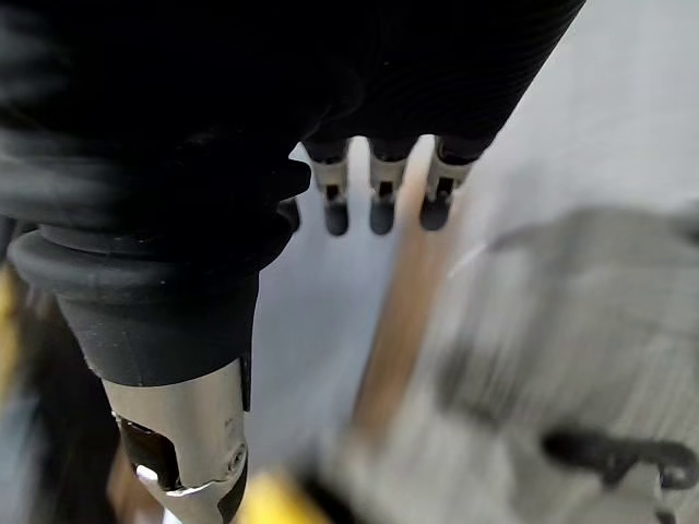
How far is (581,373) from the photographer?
1.698 ft

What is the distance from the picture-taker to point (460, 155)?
0.121 meters

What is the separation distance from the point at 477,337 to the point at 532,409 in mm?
144

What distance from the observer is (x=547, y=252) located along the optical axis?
0.538m

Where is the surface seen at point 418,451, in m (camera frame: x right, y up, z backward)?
(0.167, -0.376, -0.704)

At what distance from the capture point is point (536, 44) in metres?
0.064

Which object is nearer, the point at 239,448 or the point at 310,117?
the point at 310,117

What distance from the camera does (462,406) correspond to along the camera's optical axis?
2.100ft

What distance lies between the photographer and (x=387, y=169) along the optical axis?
139 millimetres

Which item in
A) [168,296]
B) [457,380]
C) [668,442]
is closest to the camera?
[168,296]

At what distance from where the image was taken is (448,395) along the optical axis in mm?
658

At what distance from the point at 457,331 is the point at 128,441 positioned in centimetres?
63.7

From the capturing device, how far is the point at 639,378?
0.473m

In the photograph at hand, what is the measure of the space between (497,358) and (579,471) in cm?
20.5

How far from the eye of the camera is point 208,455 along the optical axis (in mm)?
74

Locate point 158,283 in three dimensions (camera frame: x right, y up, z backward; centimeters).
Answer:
(-2.8, -0.1, -5.0)

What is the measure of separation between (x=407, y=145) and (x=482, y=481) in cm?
71.6

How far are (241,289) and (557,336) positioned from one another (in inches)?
24.05

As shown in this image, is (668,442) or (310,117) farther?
(668,442)

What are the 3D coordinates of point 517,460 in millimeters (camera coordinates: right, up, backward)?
(313, -327, -582)

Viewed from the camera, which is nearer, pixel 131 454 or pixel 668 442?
pixel 131 454

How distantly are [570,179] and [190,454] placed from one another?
0.621 metres

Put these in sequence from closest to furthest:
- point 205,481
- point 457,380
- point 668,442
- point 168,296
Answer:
point 168,296
point 205,481
point 668,442
point 457,380
